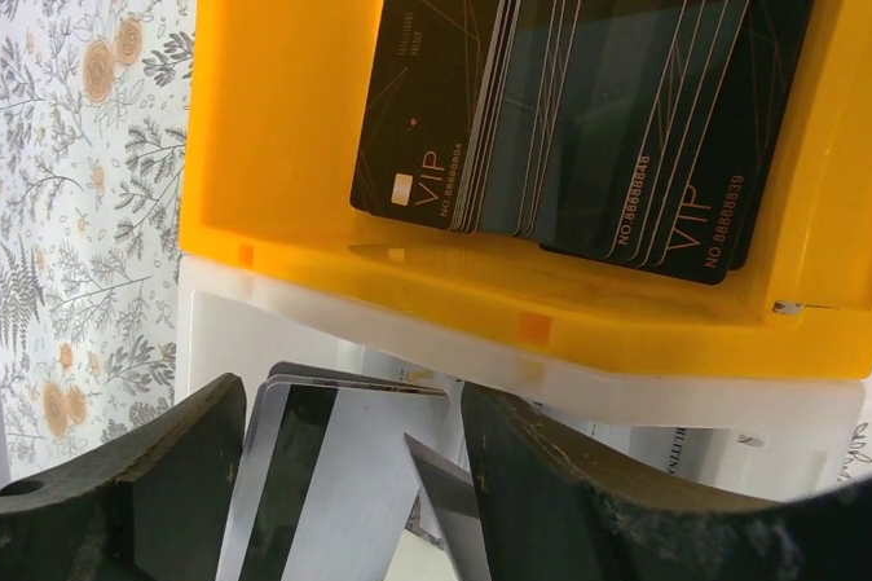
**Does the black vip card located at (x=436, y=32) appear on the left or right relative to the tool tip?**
right

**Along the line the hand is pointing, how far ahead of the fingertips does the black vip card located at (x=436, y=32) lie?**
4.6 in

